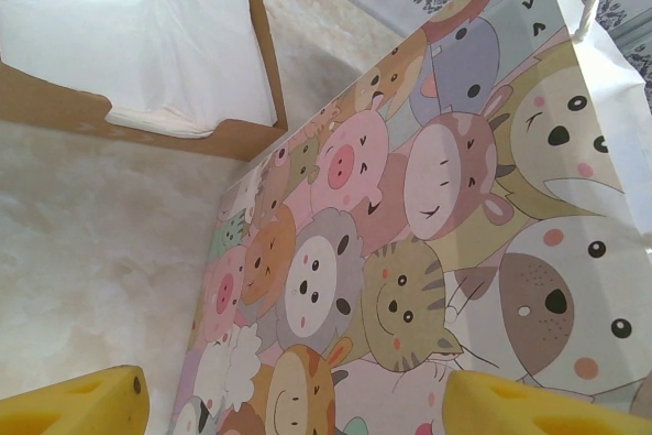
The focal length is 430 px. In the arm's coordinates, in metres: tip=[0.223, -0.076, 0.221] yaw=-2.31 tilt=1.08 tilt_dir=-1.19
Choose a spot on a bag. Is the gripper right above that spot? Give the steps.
Bag: at (443, 227)
Spot straight below the gripper: (57, 420)
Offset right in the picture ≈ 0.069 m
Offset up in the picture ≈ 0.061 m
Picture right, in the arm's axes = (cos(yaw), sin(yaw)) = (cos(-2.31), sin(-2.31)) = (-0.674, -0.739)
Picture up, in the arm's axes = (-sin(yaw), cos(yaw)) = (0.739, -0.674)
Move = offset right × picture right + offset up × picture up = 0.069 × (-0.674, -0.739) + 0.061 × (0.739, -0.674) = (-0.001, -0.092) m
New position = tip + move = (0.223, -0.076) + (-0.001, -0.092) = (0.222, -0.168) m
Distance to move = √((-0.001)² + (-0.092)²) = 0.092 m
Lined up (within 0.02 m)? 0.092 ≥ 0.02, so no
